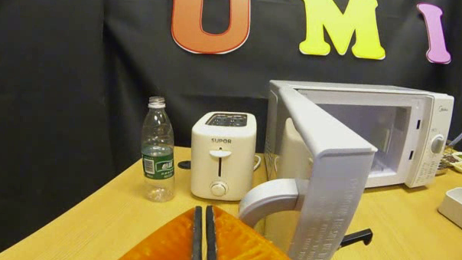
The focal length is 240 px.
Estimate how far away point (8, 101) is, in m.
0.490
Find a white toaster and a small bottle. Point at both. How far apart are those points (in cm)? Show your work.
White toaster: at (224, 130), depth ~ 42.2 cm
Small bottle: at (156, 129), depth ~ 42.1 cm
Offset in the image plane ~ 12.0 cm
Depth offset = 42.2 - 42.1 = 0.1 cm
Straight-line distance = sqrt(offset in the image plane**2 + depth offset**2) = sqrt(12.0**2 + 0.1**2) = 12.0 cm
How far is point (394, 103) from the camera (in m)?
0.374
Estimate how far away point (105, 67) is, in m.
0.790
